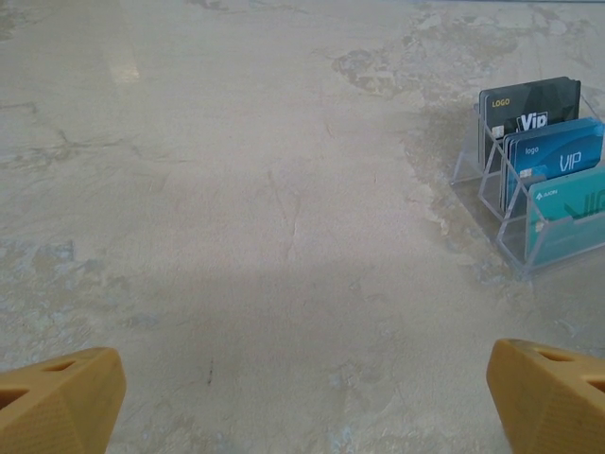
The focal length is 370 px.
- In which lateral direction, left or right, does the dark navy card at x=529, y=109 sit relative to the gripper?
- right
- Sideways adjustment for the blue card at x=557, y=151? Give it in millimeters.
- 186 mm to the right or so.
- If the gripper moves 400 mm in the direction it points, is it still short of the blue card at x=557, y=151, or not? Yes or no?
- No
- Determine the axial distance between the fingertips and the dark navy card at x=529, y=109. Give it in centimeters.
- 21.4 cm.
